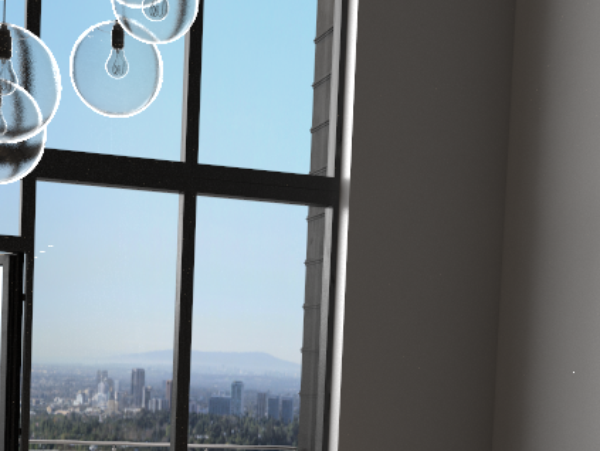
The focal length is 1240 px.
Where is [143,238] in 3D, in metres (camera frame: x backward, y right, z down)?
(-6.91, -0.85, 0.08)

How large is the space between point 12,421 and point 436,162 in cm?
276

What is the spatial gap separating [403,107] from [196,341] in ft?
5.71

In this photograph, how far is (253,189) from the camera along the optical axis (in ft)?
23.0

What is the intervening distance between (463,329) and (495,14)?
5.87 feet

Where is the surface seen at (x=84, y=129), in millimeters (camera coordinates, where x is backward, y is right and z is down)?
(-6879, -1151, -494)

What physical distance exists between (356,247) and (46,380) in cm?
185

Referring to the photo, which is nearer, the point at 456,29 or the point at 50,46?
the point at 50,46

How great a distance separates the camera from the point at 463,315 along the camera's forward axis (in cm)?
716

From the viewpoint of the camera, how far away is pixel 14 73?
2.59 meters

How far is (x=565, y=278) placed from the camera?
6.56 meters

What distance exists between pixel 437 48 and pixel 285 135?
0.97 metres

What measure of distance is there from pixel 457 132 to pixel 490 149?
0.22 metres

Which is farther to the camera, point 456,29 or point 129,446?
point 456,29

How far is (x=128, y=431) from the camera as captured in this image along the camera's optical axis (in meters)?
6.76

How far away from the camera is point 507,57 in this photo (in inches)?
291

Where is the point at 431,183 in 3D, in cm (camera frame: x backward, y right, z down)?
(-718, 74, -23)

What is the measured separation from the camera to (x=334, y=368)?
23.0 ft

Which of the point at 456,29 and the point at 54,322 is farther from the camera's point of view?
the point at 456,29

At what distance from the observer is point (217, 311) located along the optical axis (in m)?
6.99

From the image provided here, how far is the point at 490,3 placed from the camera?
24.3 feet
